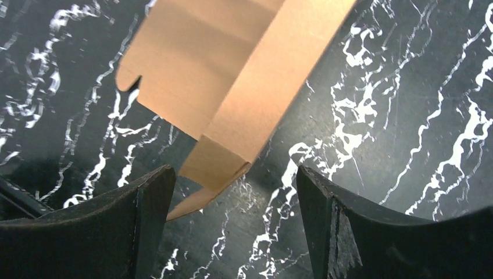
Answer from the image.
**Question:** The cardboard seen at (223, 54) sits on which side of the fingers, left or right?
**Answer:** The answer is left.

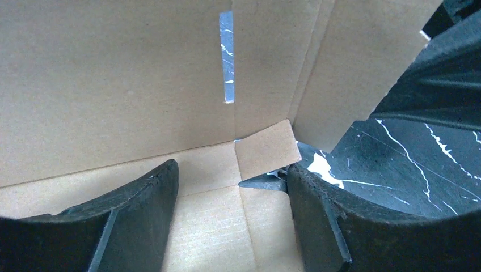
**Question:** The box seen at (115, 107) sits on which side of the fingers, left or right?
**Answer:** The answer is left.

